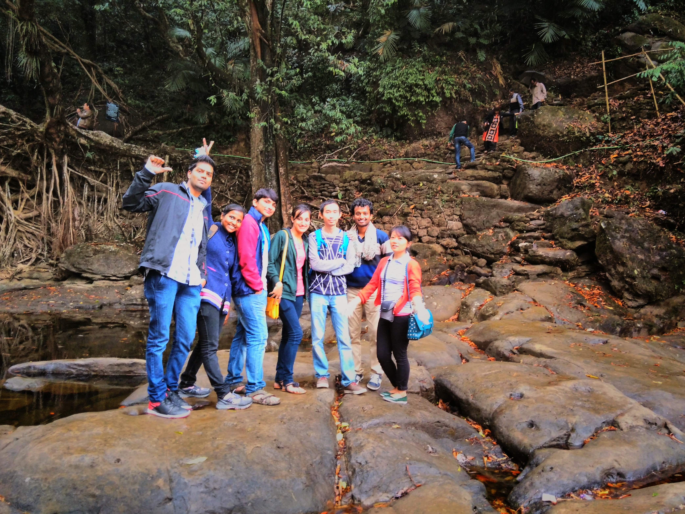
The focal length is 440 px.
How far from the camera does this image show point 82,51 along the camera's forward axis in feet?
51.5

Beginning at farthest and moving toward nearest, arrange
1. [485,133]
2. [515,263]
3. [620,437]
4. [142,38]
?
[142,38], [485,133], [515,263], [620,437]

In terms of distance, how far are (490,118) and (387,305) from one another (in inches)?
394

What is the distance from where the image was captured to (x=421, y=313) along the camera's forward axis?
364 centimetres

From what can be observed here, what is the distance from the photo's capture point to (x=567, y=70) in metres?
13.7

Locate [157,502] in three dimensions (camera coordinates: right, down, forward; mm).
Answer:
(-1020, 1356, 2441)

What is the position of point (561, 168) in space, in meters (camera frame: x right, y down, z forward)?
(5.00, -2.01, 10.07)

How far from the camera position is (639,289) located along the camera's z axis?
281 inches

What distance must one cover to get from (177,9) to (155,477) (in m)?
9.62

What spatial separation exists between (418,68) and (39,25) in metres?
9.78

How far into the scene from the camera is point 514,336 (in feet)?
18.6

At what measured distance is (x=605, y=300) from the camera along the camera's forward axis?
7285 mm

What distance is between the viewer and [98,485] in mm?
2395

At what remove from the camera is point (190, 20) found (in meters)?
9.84

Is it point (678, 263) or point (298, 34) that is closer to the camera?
point (678, 263)

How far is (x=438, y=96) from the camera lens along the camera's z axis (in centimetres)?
1343

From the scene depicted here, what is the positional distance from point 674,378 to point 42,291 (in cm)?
1078

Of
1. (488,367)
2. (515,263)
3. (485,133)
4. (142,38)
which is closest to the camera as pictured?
(488,367)

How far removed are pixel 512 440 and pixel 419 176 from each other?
8.26m

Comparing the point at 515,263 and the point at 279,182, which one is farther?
the point at 279,182

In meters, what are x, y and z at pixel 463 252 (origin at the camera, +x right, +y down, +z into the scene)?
(2.59, -0.10, 9.46)

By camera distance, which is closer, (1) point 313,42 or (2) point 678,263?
(2) point 678,263

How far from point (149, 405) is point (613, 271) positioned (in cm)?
742
